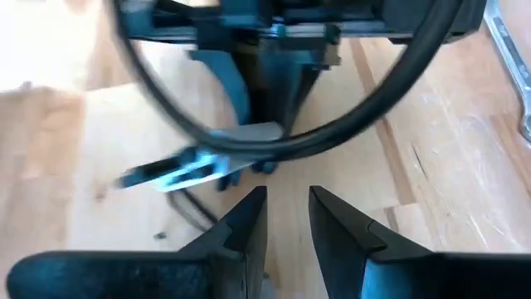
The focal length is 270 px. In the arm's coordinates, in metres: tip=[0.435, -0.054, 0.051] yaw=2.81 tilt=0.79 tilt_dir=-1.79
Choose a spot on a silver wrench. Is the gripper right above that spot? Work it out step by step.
Silver wrench: at (491, 15)
Where the gripper would land: (295, 222)
Offset right in the picture ≈ 0.153 m
Offset up in the picture ≈ 0.146 m
Picture right, in the arm's axes = (cos(yaw), sin(yaw)) = (cos(2.81), sin(2.81)) = (-0.946, 0.326)
Picture up, in the arm's axes = (-sin(yaw), cos(yaw)) = (-0.326, -0.946)
Move = offset right · picture right + offset up · picture up = 0.153 · (-0.946, 0.326) + 0.146 · (-0.326, -0.946) = (-0.192, -0.088) m
Goal = tip + move = (0.435, -0.054) + (-0.192, -0.088) = (0.243, -0.142) m
Distance to move = √((-0.192)² + (-0.088)²) = 0.211 m
Lined up (within 0.02 m)? 0.211 ≥ 0.02, so no
